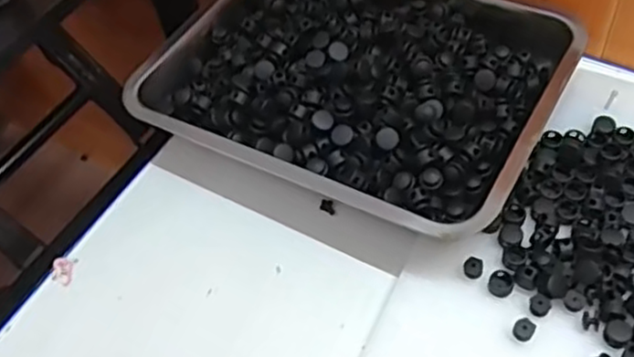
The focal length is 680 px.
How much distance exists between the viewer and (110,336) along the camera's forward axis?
0.478 metres

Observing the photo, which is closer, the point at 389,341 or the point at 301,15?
the point at 389,341

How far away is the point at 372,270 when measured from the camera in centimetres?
48.4

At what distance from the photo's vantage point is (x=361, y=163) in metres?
0.492

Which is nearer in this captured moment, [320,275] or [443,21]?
[320,275]

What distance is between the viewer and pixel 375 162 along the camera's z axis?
49.4cm

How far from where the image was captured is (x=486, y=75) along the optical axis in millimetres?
526

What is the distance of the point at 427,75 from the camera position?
53.0cm

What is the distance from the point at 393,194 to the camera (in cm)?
47.7

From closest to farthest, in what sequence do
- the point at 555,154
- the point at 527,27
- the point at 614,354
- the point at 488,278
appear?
the point at 614,354 → the point at 488,278 → the point at 555,154 → the point at 527,27

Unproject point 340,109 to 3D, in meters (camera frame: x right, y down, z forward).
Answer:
(0.018, -0.052, 0.514)

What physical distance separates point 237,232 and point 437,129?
169 mm

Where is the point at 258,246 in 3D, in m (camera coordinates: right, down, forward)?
(-0.042, 0.050, 0.508)

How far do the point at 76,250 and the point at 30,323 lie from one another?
0.207 ft

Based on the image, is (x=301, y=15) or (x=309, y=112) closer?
(x=309, y=112)

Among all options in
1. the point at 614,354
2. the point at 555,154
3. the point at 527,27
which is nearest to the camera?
the point at 614,354

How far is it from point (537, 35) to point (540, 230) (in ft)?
0.600

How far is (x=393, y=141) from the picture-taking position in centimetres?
49.1

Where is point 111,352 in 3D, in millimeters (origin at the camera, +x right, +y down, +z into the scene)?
(-138, 119, 470)

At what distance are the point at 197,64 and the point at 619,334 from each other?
40.5 centimetres

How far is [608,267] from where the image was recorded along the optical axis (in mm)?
441

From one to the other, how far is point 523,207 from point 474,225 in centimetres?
6.6

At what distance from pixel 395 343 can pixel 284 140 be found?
0.571 feet
